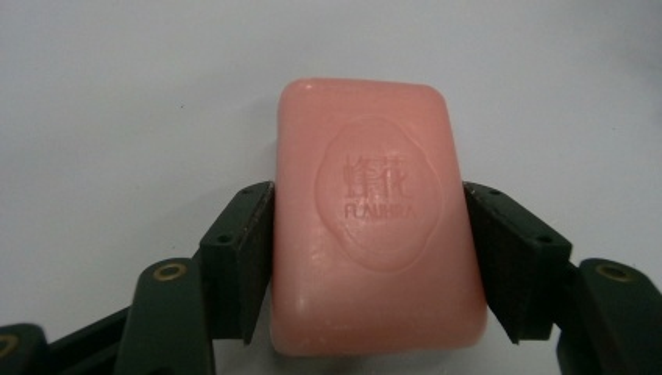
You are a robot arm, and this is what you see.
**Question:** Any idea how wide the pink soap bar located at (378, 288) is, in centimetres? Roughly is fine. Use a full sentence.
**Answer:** A gripper closing on the pink soap bar located at (378, 288) needs an opening of about 5 centimetres.

